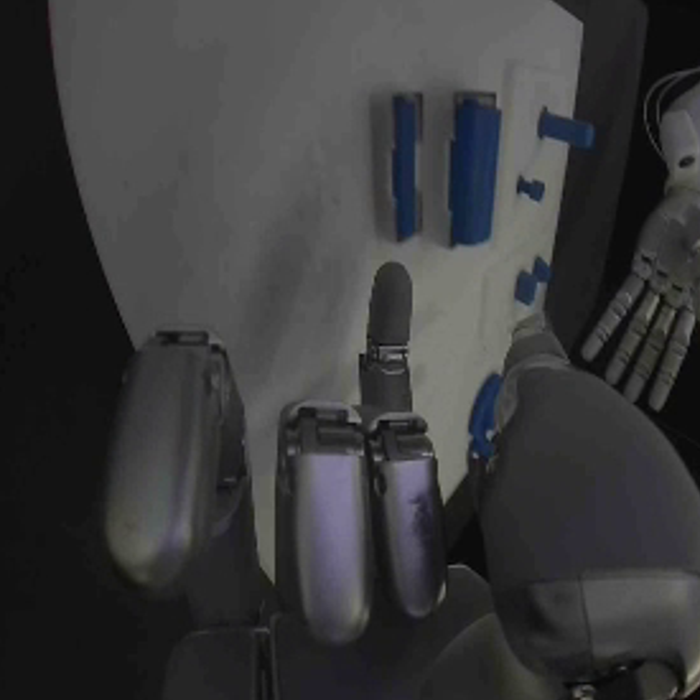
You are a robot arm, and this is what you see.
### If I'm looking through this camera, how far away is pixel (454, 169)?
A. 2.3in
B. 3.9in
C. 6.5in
C.

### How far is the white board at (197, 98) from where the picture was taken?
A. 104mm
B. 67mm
A.

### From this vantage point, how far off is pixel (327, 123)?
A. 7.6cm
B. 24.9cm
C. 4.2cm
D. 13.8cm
D.

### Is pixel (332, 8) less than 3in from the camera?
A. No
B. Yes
A.

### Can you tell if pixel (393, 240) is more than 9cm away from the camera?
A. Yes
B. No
A.

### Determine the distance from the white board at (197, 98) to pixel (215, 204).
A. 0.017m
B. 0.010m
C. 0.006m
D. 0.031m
D.

